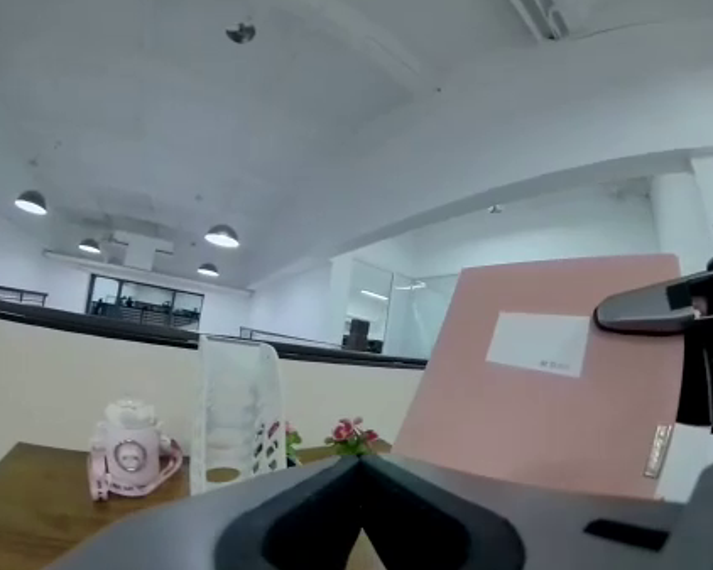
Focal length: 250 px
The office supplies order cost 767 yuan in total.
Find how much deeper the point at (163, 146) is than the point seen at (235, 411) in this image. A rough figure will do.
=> 2.93 m
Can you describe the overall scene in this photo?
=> This is an indoor, office-like space with a high pale ceiling and hanging dome lamps. A wooden surface in front of a low partition holds a bottle with a strap, a white perforated holder and some flowers. On the right, a gripper holds a flat pink folder, and dark gripper parts fill the bottom edge.
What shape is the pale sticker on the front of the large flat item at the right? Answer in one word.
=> Rectangular
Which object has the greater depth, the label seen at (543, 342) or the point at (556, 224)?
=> The point at (556, 224)
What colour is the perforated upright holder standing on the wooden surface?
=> White
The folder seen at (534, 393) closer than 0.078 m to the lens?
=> No
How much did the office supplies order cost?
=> The office supplies order cost 767 yuan.
